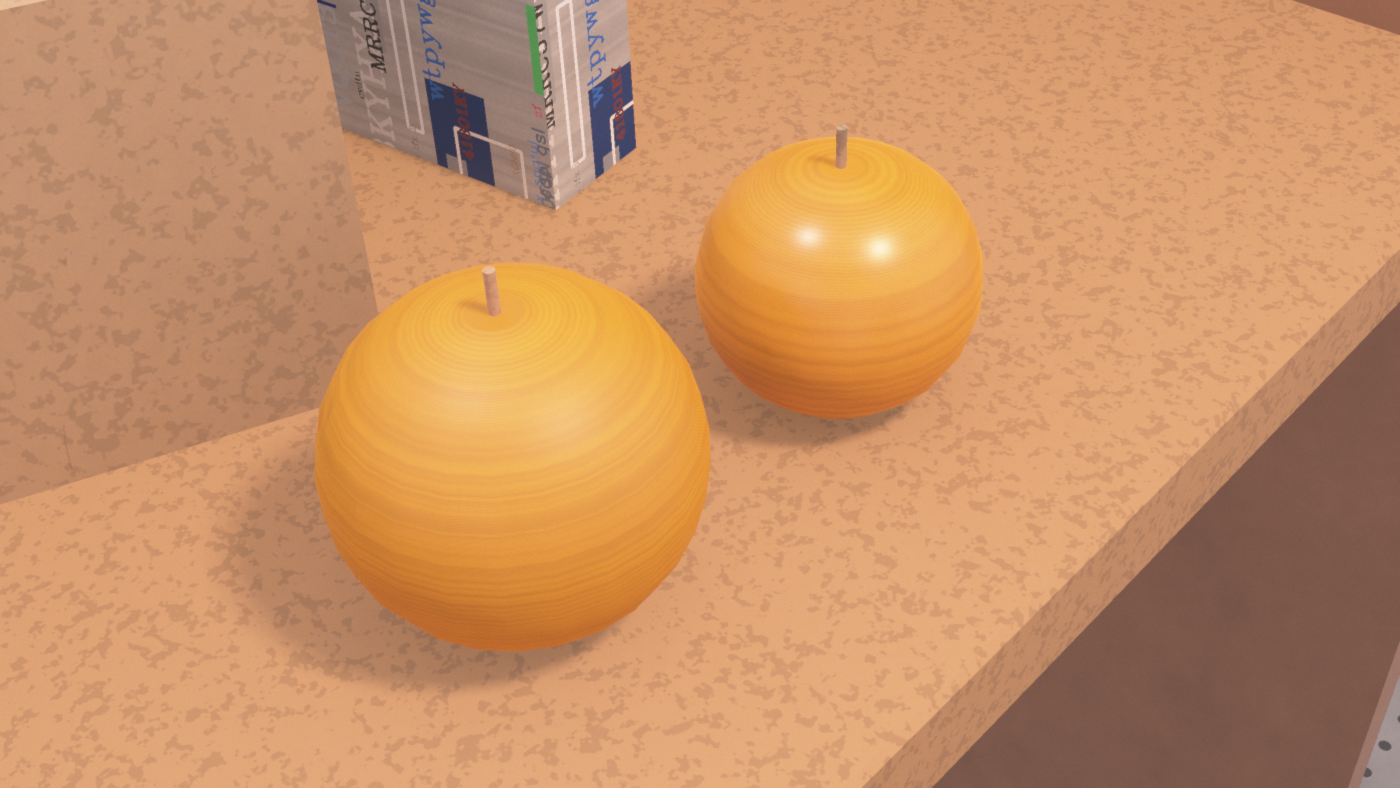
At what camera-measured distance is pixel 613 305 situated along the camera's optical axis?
1.112 ft

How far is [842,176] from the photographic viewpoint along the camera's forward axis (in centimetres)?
38.2

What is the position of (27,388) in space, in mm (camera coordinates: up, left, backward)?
(1, 153, -386)

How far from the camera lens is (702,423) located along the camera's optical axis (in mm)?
345

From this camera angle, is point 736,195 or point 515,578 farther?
point 736,195

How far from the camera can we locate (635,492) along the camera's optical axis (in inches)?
12.69

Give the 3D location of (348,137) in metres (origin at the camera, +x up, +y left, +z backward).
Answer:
(0.079, 0.108, -0.521)

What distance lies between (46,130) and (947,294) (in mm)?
196

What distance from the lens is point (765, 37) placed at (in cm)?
56.0

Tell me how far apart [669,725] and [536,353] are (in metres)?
0.082

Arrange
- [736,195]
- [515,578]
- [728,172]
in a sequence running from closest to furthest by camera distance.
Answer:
[515,578], [736,195], [728,172]

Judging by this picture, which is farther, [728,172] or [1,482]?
[728,172]

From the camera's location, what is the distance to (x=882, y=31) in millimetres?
560

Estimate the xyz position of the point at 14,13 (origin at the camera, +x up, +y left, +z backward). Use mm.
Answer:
(75, 135, -335)

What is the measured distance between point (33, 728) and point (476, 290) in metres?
0.130

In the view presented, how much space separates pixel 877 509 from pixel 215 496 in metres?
0.155

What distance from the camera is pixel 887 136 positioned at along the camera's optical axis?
51.1 centimetres

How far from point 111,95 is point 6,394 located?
7.8 cm

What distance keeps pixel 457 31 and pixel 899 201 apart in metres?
0.153

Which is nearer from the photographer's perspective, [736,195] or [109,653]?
[109,653]

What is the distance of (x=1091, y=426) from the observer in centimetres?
40.9

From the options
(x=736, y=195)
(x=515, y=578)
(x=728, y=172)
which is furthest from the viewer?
(x=728, y=172)

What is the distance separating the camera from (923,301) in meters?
0.376
